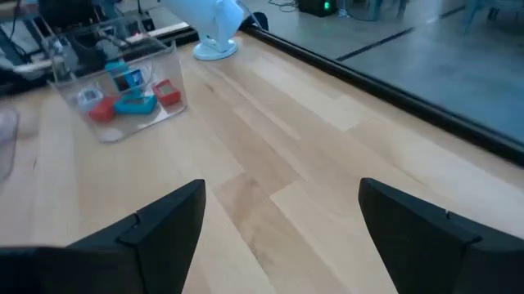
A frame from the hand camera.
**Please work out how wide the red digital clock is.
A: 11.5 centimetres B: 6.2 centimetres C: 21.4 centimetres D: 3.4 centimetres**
D

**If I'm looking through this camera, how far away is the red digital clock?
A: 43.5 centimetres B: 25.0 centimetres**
A

